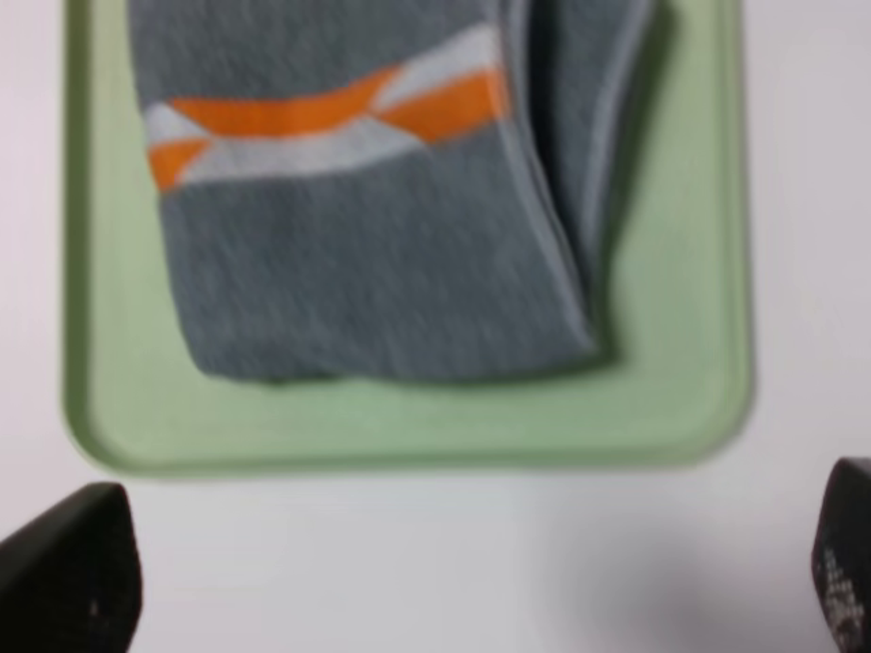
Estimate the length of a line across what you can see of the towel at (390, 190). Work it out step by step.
Actual size: about 17.7 cm
Edge pixels: (158, 190), (607, 190)
Apparent size = 607 - 158 = 449 px
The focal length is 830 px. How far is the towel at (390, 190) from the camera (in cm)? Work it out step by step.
Depth = focal length * actual size / apparent size = 830 * 17.7 / 449 = 32.7 cm
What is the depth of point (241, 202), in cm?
32.3
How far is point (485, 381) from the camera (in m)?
0.33
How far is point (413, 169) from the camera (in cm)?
31.3
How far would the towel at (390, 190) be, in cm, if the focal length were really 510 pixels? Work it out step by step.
Depth = focal length * actual size / apparent size = 510 * 17.7 / 449 = 20.1 cm
